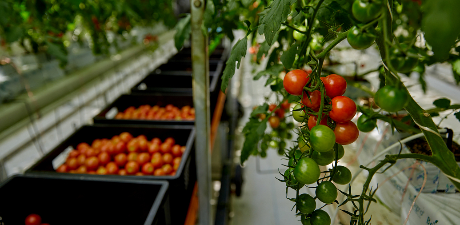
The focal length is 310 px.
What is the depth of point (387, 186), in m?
0.742
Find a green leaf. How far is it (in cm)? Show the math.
Position in the image: (233, 61)
Endpoints: (221, 89), (245, 37)
Apparent size = sqrt((245 - 221)^2 + (89 - 37)^2) = 57 px
Actual size ≈ 9.4 cm
Distance = focal length * actual size / apparent size = 310 * 9.4 / 57 = 51.1 cm
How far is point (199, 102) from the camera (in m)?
0.768
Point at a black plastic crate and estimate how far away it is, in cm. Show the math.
Position in the image: (141, 102)
Endpoints: (94, 116), (192, 103)
Apparent size = sqrt((192 - 94)^2 + (116 - 103)^2) = 99 px
Actual size ≈ 52.8 cm
Distance = focal length * actual size / apparent size = 310 * 52.8 / 99 = 165.3 cm
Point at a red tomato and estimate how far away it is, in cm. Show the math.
Position in the image: (295, 81)
Endpoints: (287, 92), (303, 70)
Apparent size = sqrt((303 - 287)^2 + (92 - 70)^2) = 27 px
Actual size ≈ 3.6 cm
Distance = focal length * actual size / apparent size = 310 * 3.6 / 27 = 41.3 cm
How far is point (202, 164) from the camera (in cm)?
86.8
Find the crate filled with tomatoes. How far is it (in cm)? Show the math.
Position in the image: (149, 110)
Endpoints: (93, 118), (194, 108)
Apparent size = sqrt((194 - 93)^2 + (118 - 108)^2) = 101 px
Actual size ≈ 52.8 cm
Distance = focal length * actual size / apparent size = 310 * 52.8 / 101 = 162.1 cm
